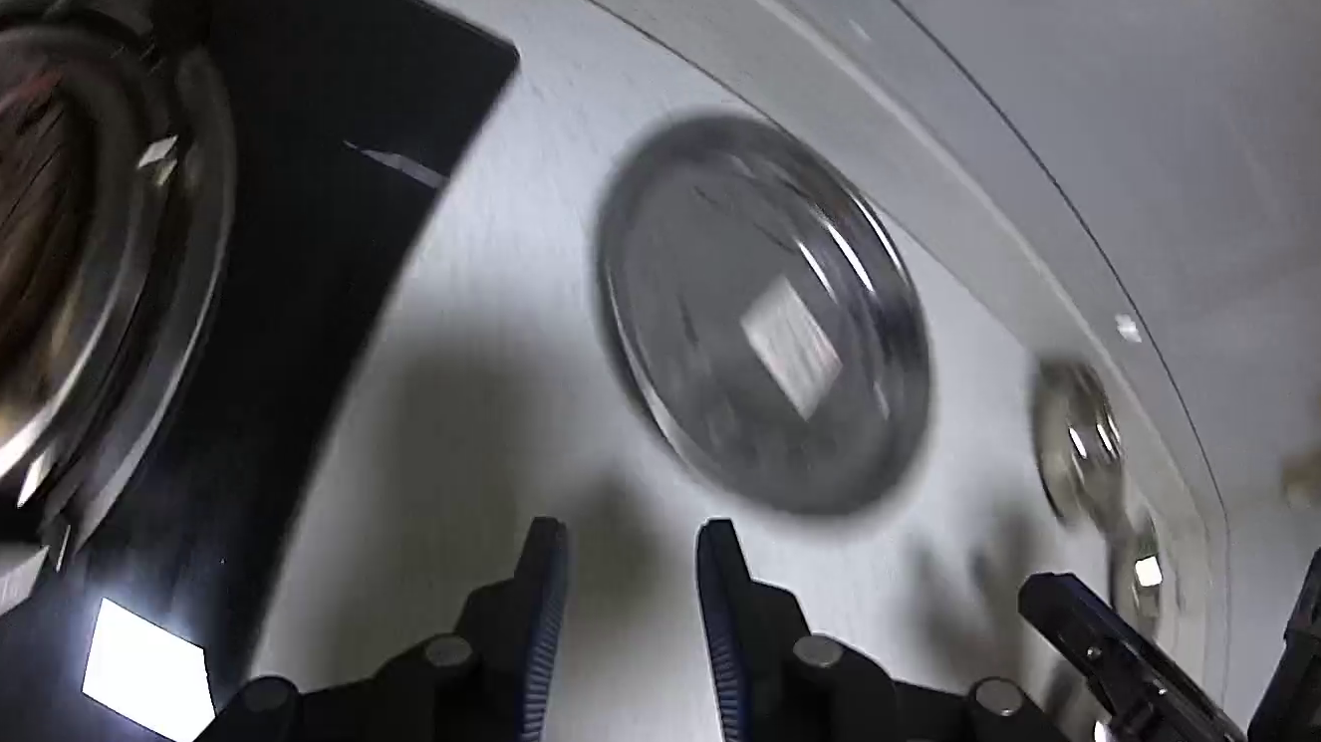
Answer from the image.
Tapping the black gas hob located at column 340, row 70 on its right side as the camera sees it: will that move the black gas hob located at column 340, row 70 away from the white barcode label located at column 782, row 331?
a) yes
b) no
a
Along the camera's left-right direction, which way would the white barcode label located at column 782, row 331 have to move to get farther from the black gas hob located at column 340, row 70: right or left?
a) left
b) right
b
